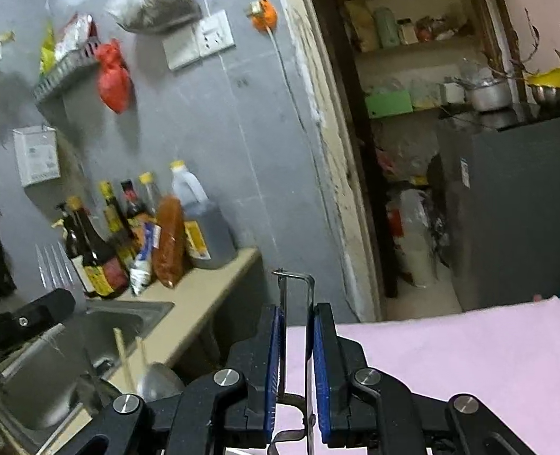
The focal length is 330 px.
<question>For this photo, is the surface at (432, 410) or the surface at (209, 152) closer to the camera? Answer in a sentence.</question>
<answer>Between the surface at (432, 410) and the surface at (209, 152), the one more in the foreground is the surface at (432, 410).</answer>
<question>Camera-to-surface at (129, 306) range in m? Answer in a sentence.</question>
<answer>The camera sees the surface at (129, 306) at a depth of 0.661m.</answer>
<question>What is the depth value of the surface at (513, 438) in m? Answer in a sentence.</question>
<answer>The image puts the surface at (513, 438) at a depth of 0.047m.</answer>
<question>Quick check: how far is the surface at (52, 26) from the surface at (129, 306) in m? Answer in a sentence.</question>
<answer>distance from the surface at (52, 26) to the surface at (129, 306) is roughly 0.925m</answer>
